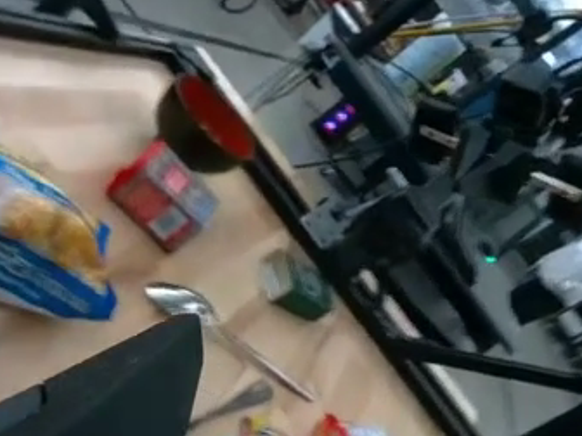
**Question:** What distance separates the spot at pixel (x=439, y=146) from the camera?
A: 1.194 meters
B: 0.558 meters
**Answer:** B

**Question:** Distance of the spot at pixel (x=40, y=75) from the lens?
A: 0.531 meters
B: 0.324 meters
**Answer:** A

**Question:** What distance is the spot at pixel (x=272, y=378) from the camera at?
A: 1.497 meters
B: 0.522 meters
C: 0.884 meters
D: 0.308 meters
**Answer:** B

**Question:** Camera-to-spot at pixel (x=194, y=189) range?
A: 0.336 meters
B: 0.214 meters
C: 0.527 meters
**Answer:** C

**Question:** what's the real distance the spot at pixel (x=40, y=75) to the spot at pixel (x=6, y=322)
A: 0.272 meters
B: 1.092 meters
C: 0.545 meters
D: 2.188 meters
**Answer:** A

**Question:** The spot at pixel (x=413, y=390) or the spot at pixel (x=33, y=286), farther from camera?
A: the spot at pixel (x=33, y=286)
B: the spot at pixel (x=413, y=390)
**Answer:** B

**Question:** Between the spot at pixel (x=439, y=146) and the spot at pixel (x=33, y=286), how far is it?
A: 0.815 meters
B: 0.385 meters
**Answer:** B

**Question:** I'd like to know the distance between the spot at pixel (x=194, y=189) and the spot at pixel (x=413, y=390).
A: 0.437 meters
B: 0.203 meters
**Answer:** A

